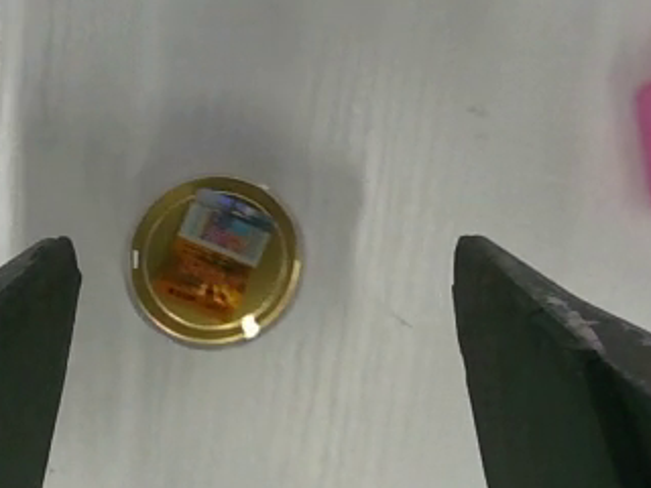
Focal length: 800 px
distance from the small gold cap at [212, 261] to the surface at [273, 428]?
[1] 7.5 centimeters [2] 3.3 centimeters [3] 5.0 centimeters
3
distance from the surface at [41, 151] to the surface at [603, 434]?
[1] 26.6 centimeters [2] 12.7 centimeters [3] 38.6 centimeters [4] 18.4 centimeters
2
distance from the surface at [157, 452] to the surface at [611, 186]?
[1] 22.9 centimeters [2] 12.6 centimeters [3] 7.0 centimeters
2
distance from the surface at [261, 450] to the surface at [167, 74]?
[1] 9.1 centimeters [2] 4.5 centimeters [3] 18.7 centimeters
1
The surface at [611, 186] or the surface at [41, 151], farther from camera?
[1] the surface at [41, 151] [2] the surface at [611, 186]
2
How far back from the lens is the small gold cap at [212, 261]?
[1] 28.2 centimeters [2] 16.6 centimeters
2
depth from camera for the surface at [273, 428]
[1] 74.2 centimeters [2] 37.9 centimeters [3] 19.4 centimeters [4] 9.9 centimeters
3
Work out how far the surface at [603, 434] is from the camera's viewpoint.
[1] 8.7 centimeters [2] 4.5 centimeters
1
